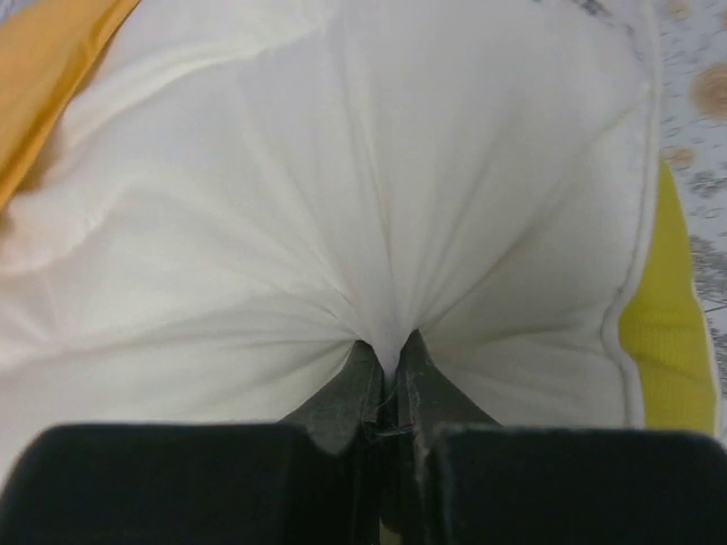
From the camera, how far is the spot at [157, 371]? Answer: 19.5 cm
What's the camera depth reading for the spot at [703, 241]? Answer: 27.5 cm
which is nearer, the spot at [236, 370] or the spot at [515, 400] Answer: the spot at [515, 400]
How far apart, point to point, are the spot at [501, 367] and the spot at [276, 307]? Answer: 8.5 cm
